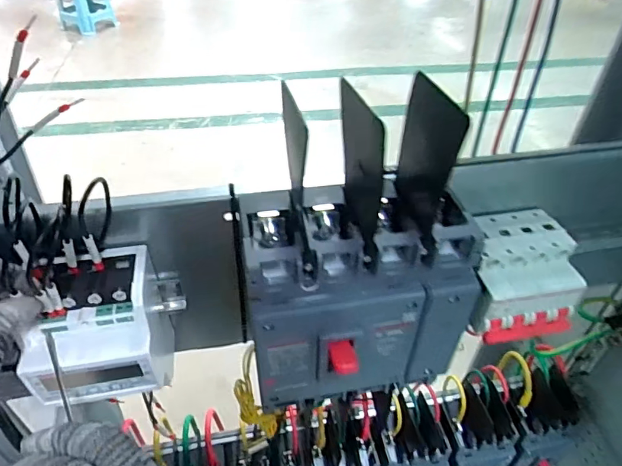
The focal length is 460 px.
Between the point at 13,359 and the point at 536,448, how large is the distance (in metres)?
0.552

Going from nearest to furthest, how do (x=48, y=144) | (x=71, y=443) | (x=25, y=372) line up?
(x=71, y=443) → (x=25, y=372) → (x=48, y=144)

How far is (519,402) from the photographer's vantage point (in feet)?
1.804

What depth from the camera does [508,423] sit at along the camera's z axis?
1.734 feet

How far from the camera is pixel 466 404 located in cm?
52.9

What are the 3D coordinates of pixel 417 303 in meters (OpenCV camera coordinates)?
(0.065, 0.043, 0.280)

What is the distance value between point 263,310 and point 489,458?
427 millimetres

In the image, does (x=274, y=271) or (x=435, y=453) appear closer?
(x=274, y=271)

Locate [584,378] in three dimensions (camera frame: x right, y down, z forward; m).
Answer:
(0.353, 0.188, 0.593)

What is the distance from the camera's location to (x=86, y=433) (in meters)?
0.223

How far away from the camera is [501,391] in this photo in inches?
20.67

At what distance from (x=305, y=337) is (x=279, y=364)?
28mm

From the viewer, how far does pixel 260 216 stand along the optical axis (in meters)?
0.283

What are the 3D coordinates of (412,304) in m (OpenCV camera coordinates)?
(0.062, 0.044, 0.281)

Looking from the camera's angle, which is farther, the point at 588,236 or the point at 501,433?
the point at 501,433

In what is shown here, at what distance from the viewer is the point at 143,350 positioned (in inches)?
11.00

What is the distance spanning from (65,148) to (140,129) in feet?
1.322

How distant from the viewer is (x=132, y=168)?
239.5cm

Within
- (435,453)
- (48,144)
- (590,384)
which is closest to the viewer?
(435,453)

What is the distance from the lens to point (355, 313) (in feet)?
0.917

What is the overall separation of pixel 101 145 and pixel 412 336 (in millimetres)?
2431

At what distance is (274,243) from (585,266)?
44.7cm

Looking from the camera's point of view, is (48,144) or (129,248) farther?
(48,144)
